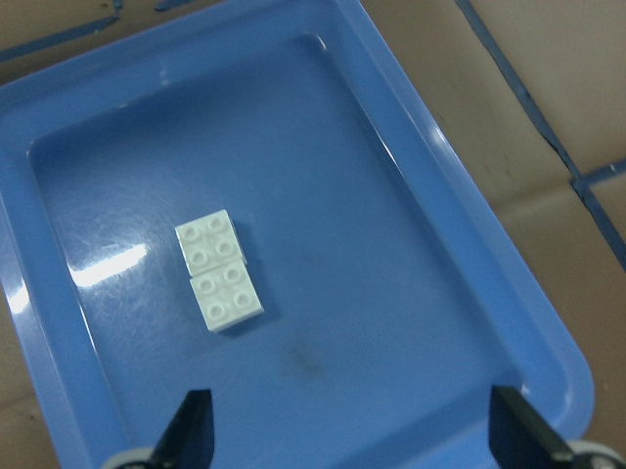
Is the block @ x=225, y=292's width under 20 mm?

no

